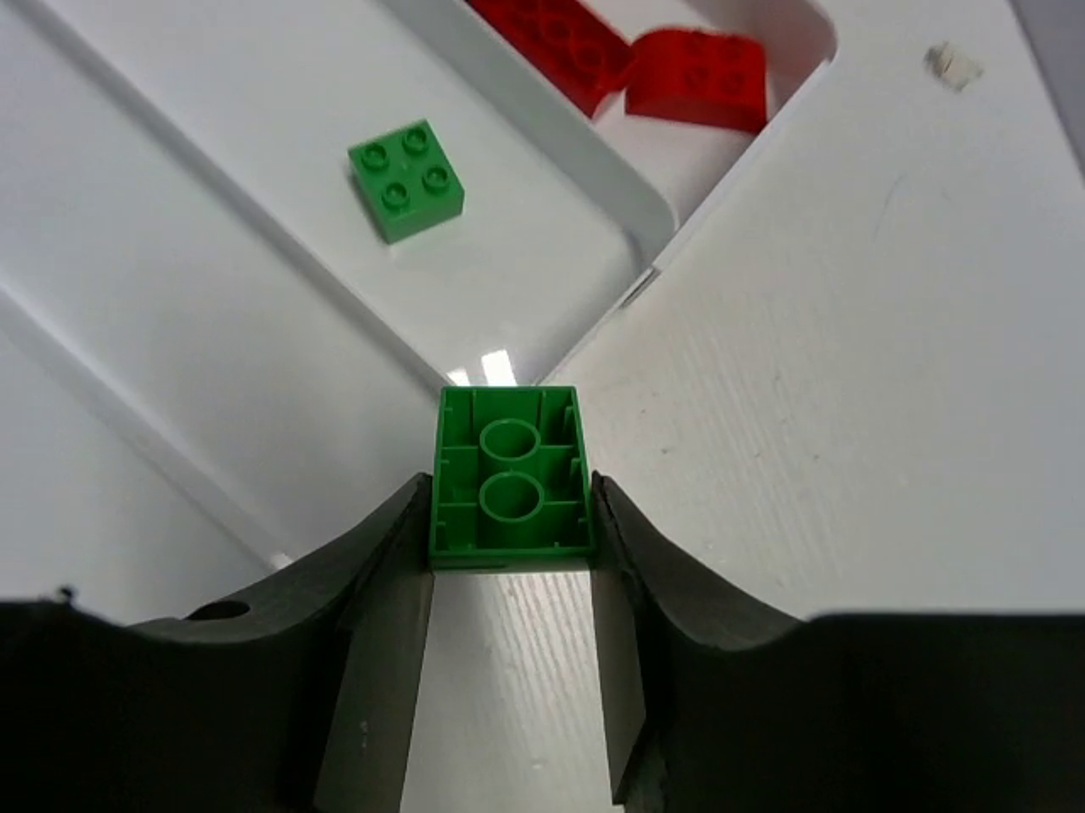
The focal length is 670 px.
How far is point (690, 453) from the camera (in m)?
0.270
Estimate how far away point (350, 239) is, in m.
0.251
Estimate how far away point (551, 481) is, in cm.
15.2
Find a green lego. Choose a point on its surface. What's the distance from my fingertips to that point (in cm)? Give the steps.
Where the fingertips would meet: pixel (514, 490), depth ≈ 14.9 cm
Green lego: pixel (409, 185), depth ≈ 23.7 cm
Forward = object depth − fingertip depth = 23.7 − 14.9 = 8.8 cm
Right of the fingertips ≈ -4.2 cm
Down from the fingertips ≈ -9.9 cm
Total distance = √(forward² + right² + down²) = √(8.8² + (-4.2)² + (-9.9)²) = 13.9 cm
